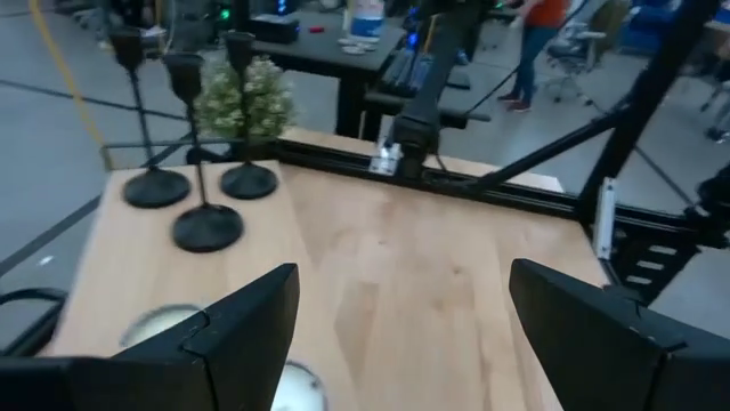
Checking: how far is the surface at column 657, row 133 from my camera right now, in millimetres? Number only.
3959
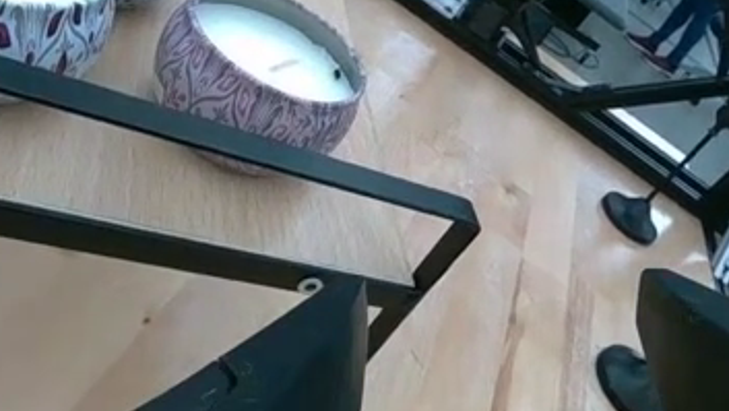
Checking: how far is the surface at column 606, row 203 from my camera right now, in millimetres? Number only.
679
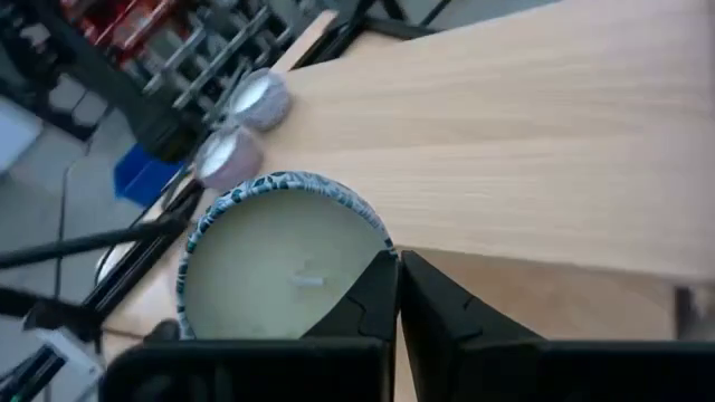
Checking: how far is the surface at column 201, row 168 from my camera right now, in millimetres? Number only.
350
